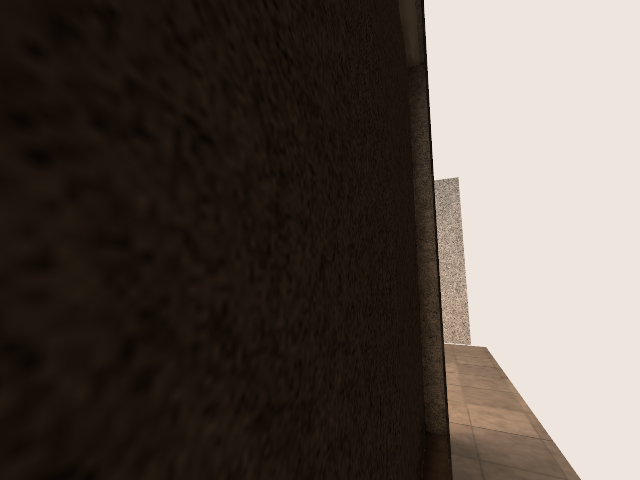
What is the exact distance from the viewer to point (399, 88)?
222.3 cm

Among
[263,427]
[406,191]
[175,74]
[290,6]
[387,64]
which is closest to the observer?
[175,74]

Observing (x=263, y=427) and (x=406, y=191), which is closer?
(x=263, y=427)

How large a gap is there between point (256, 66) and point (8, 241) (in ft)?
1.047

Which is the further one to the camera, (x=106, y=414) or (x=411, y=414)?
(x=411, y=414)

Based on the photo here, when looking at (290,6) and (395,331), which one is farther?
(395,331)

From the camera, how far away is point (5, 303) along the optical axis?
0.137 metres

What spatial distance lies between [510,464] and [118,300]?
10.946ft

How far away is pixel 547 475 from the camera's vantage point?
7.181 feet

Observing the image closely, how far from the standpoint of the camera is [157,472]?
0.666 ft

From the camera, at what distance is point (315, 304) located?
1.572ft

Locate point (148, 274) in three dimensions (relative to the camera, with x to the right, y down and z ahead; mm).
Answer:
(-129, 26, 205)

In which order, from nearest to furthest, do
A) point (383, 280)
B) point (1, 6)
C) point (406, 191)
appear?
point (1, 6)
point (383, 280)
point (406, 191)

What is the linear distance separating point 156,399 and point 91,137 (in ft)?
0.624

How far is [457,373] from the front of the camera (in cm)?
455.6

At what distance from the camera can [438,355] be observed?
9.411ft

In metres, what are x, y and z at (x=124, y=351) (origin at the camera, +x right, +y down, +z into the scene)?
(-0.134, 0.076, 0.187)

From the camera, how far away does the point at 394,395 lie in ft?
3.876

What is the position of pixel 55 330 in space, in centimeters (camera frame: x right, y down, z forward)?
(-14.9, 5.1, 15.4)

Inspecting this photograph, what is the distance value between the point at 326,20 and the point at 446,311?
24.034 ft

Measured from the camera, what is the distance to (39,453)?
0.145 meters

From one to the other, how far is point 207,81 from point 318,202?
0.283m

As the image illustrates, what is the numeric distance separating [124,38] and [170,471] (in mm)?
328
